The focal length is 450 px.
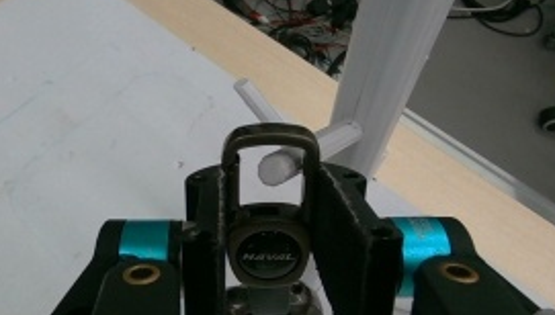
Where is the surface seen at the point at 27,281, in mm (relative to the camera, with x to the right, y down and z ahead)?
(-174, 86, 287)

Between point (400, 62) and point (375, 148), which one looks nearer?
point (400, 62)

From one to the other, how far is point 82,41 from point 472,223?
1.213ft

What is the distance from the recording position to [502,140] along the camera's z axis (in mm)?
1209

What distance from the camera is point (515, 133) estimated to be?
1221mm

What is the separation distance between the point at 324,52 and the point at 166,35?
94.7 cm

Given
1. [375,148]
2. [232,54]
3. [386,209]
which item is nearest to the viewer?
[375,148]

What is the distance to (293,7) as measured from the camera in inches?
55.64

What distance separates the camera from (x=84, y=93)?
0.375m

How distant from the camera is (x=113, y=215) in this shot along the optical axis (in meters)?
0.318

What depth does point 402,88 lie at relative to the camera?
0.433ft

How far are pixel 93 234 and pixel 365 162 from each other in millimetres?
231

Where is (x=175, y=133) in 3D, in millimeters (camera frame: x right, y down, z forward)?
(-84, -19, 360)

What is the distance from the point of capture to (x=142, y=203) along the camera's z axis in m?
0.325

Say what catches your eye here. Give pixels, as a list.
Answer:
- peg (334, 144)
- dark watch (269, 248)

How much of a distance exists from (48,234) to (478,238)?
31.9 centimetres

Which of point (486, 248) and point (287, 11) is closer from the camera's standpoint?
point (486, 248)

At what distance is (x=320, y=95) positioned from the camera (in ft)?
1.350
